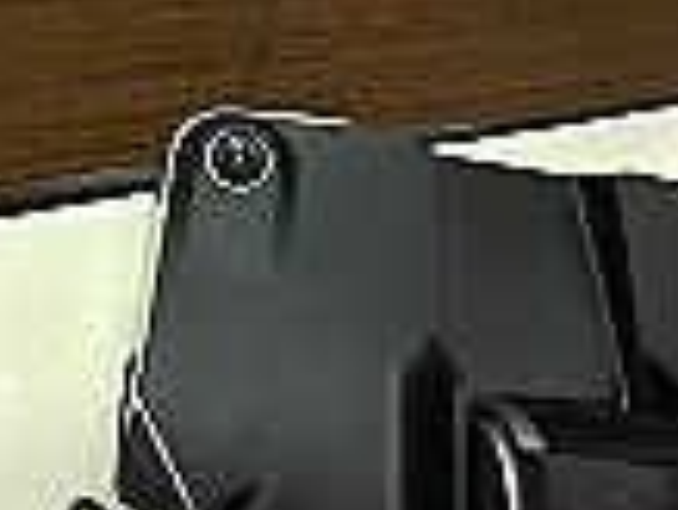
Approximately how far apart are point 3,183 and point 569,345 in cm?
67.3

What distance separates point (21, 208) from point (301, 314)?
0.469 meters

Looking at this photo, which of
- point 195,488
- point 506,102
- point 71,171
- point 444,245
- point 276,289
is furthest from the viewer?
point 506,102

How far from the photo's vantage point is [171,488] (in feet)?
1.243

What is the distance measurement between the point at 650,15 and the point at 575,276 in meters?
0.720

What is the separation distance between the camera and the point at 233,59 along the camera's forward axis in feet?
2.573

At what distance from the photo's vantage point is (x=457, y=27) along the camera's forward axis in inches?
35.06

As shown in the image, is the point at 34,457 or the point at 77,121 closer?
the point at 34,457

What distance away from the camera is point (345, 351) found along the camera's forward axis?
0.425 m

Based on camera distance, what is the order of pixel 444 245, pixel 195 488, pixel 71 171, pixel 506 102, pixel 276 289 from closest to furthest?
1. pixel 195 488
2. pixel 276 289
3. pixel 444 245
4. pixel 71 171
5. pixel 506 102

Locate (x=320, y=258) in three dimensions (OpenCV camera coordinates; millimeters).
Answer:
(-14, 3, 447)

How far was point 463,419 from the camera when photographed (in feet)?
1.235

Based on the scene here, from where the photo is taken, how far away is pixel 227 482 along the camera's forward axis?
38.2cm

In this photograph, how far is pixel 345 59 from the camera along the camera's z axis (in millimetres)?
835

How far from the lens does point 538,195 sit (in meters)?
0.556

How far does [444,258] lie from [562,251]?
12.8 centimetres

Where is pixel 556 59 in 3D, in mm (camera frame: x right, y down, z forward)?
(359, -323, 928)

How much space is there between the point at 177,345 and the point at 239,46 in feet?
1.708

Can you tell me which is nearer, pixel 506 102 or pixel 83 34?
pixel 83 34

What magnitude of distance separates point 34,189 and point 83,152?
0.075 metres

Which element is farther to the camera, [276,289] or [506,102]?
[506,102]

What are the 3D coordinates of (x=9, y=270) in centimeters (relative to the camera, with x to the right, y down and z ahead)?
(-33.2, 1.6, 57.9)

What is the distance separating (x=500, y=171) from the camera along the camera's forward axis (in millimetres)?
559
